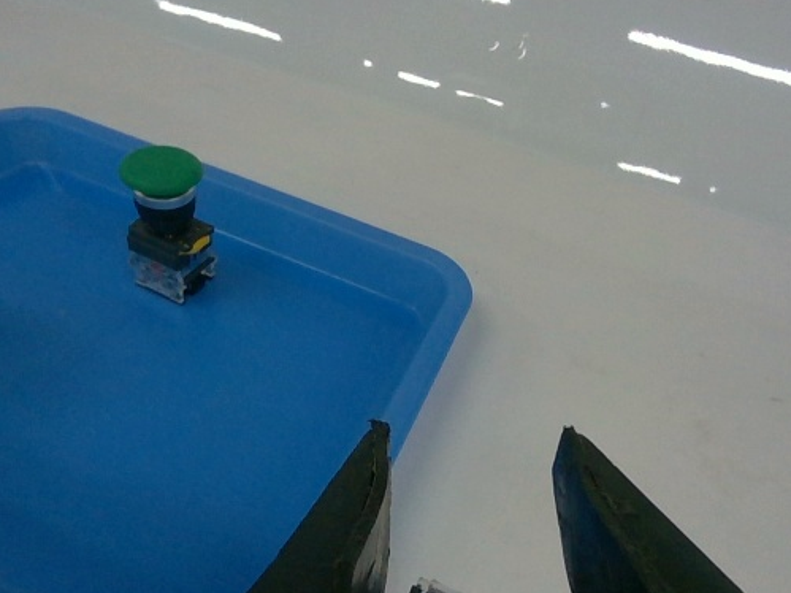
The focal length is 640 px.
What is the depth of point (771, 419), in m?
0.362
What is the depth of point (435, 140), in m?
0.528
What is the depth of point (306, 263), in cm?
38.0
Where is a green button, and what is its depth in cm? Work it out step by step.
Pixel: (156, 170)
Edges: (119, 172), (202, 172)
Span in pixels = 202 - 119 = 83 px
Real span ≈ 3.7 cm
Distance = focal length * real span / span in pixels = 640 * 3.7 / 83 = 28.5 cm
